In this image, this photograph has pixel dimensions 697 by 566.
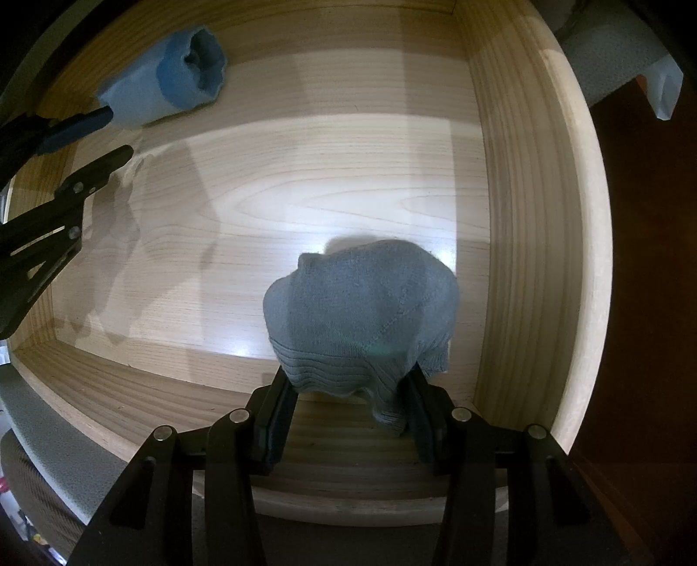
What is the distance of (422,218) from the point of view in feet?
0.421

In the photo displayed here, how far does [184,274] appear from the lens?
0.140 metres

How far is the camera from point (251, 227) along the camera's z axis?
0.435 ft

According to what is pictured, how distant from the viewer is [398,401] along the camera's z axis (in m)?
0.096

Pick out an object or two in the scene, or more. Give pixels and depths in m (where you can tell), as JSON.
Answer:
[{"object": "grey underwear", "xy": [361, 314], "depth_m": 0.084}, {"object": "rolled blue underwear", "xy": [170, 86]}, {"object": "wooden drawer", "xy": [522, 217]}]

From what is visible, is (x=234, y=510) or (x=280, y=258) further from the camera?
(x=280, y=258)

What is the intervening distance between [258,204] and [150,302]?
0.333 feet

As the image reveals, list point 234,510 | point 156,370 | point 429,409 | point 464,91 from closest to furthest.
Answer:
point 234,510
point 429,409
point 464,91
point 156,370

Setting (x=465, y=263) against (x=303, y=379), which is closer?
(x=303, y=379)

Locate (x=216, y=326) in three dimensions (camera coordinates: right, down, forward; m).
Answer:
(-0.074, 0.019, 0.145)

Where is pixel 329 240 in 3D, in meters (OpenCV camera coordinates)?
(-0.007, -0.027, 0.133)

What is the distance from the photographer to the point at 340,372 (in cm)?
9.1

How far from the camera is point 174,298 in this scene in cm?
14.4

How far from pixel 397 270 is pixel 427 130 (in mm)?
93

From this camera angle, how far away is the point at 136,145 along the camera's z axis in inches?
5.04

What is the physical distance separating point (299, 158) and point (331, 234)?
0.146ft

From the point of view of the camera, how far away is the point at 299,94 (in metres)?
0.119

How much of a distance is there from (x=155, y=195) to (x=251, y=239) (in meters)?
0.080
